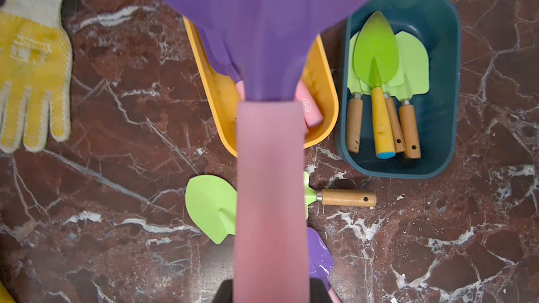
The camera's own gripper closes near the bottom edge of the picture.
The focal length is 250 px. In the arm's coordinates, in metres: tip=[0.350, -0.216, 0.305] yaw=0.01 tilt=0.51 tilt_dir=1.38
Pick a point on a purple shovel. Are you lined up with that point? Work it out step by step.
Purple shovel: at (271, 181)
Where the gripper would land: (272, 292)
Offset right in the image ~ -0.004 m
Offset up in the image ~ 0.042 m
Image right, in the arm's axes = (cos(yaw), sin(yaw)) = (cos(0.01), sin(0.01)) = (1.000, 0.010)
Image up, in the arm's axes = (-sin(yaw), cos(yaw)) = (-0.010, 1.000)
Move = offset right * image right + offset up * image up = -0.004 * (1.000, 0.010) + 0.042 * (-0.010, 1.000) = (-0.004, 0.042) m
New position = tip + move = (0.350, -0.216) + (-0.004, 0.042) = (0.346, -0.174) m
Distance to move = sqrt((-0.004)**2 + 0.042**2) = 0.042 m
Lined up (within 0.02 m)? 0.042 >= 0.02, so no
